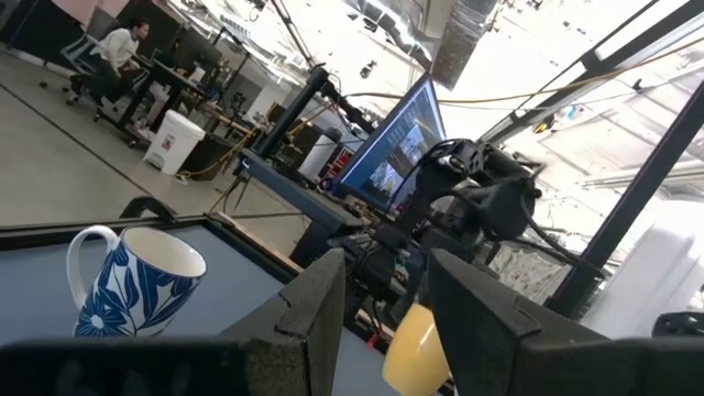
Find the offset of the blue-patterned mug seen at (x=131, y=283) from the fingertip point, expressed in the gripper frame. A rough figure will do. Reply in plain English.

Relative to the jaws and in their own frame, the blue-patterned mug seen at (x=131, y=283) is 190 mm left, 103 mm down and 146 mm forward.

